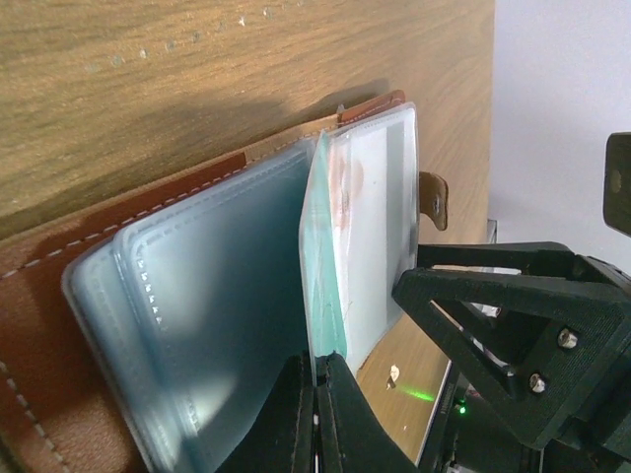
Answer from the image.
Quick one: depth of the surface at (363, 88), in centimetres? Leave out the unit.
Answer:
14.4
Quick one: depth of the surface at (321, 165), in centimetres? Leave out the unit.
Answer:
10.1
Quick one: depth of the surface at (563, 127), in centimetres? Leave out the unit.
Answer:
43.8
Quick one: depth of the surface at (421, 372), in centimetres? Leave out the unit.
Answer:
27.1
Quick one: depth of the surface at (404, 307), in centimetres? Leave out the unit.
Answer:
16.4
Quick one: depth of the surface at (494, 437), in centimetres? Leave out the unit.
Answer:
31.4
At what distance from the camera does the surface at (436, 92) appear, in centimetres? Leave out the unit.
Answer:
22.8
